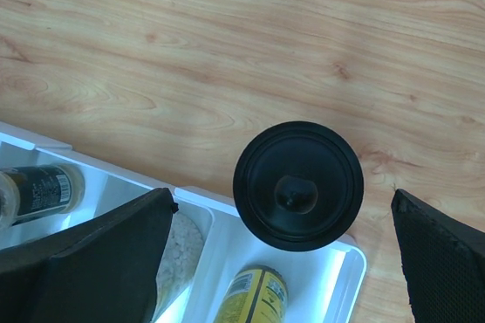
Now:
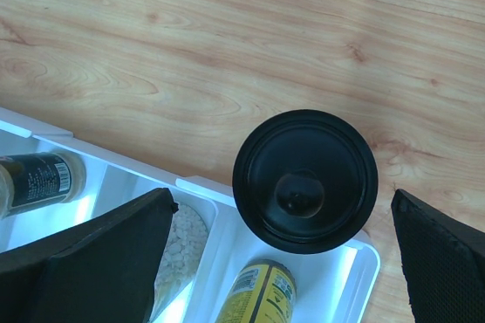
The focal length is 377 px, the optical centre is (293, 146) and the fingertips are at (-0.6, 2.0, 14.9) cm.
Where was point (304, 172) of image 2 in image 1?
[299, 176]
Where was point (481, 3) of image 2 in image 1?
[452, 26]
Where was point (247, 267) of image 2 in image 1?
[241, 272]
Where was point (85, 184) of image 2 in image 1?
[83, 195]
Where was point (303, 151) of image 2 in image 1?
[297, 157]
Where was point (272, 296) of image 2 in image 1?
[266, 297]
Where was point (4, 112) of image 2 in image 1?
[5, 126]
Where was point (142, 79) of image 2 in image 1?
[141, 95]
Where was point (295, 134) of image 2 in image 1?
[289, 142]
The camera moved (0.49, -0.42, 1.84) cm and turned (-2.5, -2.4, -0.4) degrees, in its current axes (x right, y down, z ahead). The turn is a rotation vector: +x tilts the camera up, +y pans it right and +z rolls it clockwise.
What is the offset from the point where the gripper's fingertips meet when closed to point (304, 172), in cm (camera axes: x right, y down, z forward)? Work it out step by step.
In image 1: (299, 176)
Lens distortion: small, but there's too little parallax to triangulate reliably
Depth by eye ≈ 15.2 cm
Right of the camera = (x - centre x) · depth / focal length = (304 - 293) · 15.2 / 377 = 0.4 cm
Down from the camera = (y - centre y) · depth / focal length = (172 - 146) · 15.2 / 377 = 1.0 cm
Offset = (right, down, depth) - fingertips = (0.4, 1.0, 15.2) - (-0.6, 2.0, 14.9) = (1.0, -1.0, 0.3) cm
Between the fingers? maybe
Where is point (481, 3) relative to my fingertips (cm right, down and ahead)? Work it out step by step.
In image 1: (452, 26)
Lens distortion: small
With the camera's turn undone = (452, 26) rotated by (2.5, 2.4, 0.4) degrees = (474, 6)
Parallax in x = 474 - 481 = -7 px, too small to triangulate
Depth by eye ≈ 25.4 cm
Right of the camera ≈ 12.8 cm
Down from the camera ≈ -9.8 cm
Offset = (right, down, depth) - fingertips = (12.8, -9.8, 25.4) - (-0.6, 2.0, 14.9) = (13.4, -11.8, 10.5) cm
Between the fingers? no
